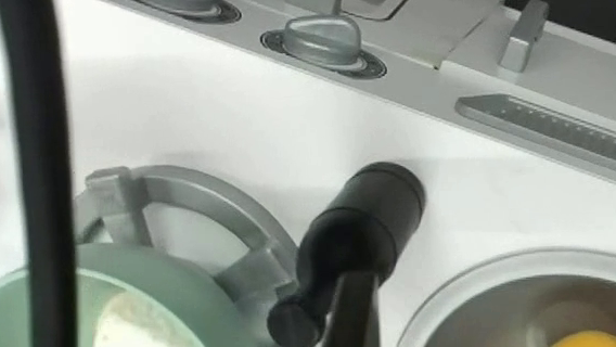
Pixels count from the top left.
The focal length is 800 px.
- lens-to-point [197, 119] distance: 14 inches
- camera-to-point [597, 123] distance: 15 inches
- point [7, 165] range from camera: 16 inches
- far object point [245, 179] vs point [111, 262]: point [245, 179]
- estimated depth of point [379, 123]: 13 inches
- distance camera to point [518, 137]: 13 inches
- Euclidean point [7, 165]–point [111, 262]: 5 inches
